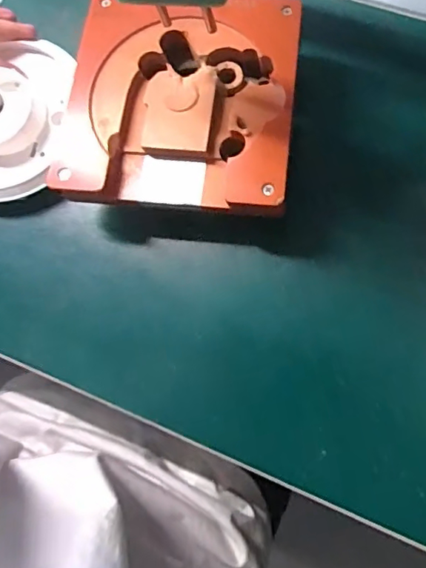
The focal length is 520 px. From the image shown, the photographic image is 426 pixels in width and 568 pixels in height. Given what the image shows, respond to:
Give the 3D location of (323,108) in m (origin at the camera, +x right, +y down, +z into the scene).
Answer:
(0.085, -0.135, 0.378)

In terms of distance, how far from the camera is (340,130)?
1.228ft

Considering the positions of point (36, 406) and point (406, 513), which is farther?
point (36, 406)

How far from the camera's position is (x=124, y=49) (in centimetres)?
34.3

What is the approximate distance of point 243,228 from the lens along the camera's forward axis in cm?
36.9

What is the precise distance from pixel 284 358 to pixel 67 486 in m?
0.197

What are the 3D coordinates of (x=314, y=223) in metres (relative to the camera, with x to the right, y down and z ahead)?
(0.072, -0.044, 0.364)

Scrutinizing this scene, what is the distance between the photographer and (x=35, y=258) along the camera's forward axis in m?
0.401

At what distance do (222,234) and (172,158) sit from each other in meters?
0.066

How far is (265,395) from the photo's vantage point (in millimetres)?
360

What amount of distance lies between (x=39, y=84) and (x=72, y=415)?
0.988 ft

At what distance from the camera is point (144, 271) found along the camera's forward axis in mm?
382

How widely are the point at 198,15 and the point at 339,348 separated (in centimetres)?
24.6

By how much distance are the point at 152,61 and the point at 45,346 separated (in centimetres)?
20.8

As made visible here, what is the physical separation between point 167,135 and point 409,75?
0.639 ft

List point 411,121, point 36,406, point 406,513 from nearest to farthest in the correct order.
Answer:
point 406,513
point 411,121
point 36,406

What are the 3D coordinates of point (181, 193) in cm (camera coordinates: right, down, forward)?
(-2.0, -5.9, 33.6)

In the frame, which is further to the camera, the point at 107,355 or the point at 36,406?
the point at 36,406

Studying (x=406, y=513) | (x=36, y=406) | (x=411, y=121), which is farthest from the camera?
(x=36, y=406)

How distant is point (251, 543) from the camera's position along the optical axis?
51.2 centimetres

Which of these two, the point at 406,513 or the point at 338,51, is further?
the point at 338,51

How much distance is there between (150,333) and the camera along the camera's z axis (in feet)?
1.242

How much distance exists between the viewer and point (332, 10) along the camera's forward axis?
38.1 cm
